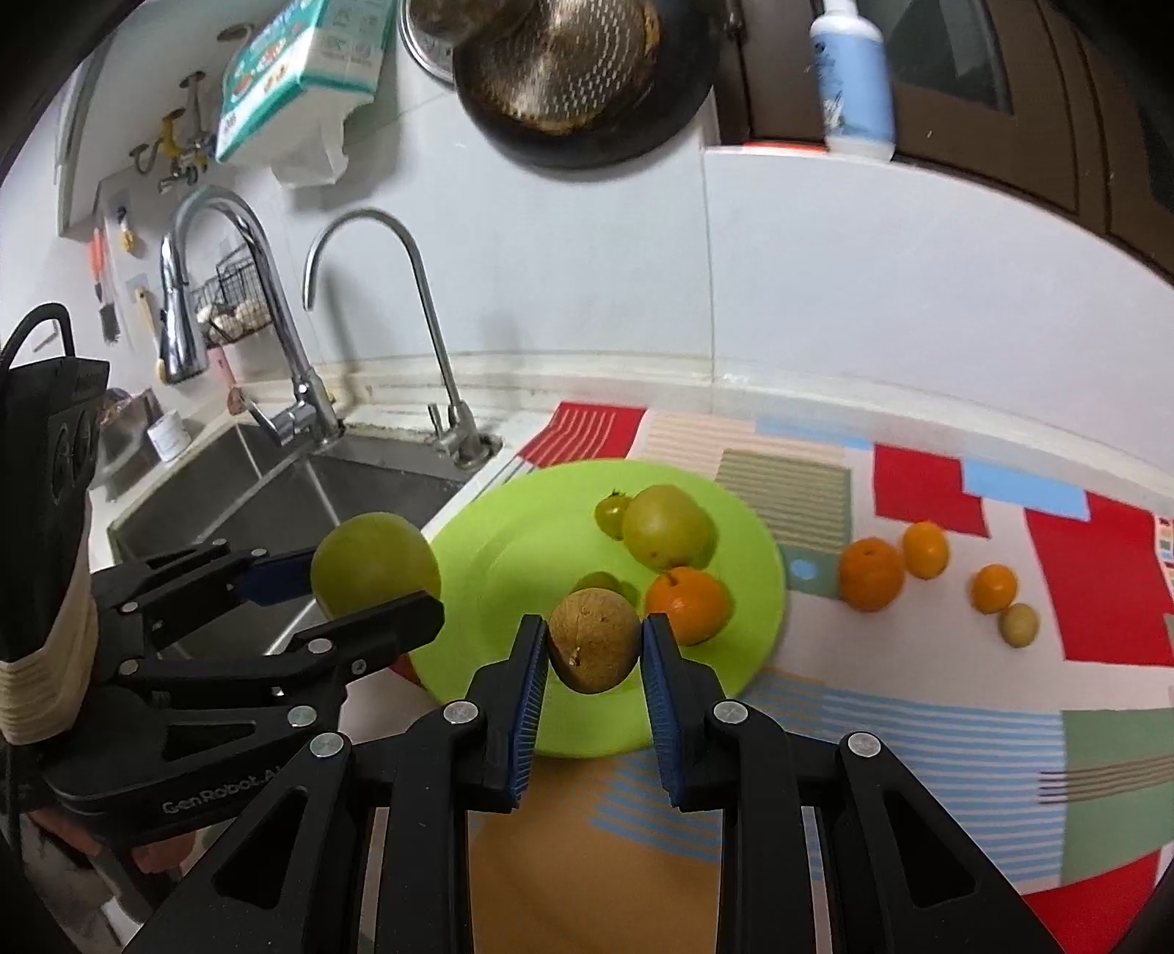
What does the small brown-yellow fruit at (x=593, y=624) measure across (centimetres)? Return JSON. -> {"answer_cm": 2.3}
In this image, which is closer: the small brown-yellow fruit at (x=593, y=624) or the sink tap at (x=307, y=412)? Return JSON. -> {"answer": "small brown-yellow fruit"}
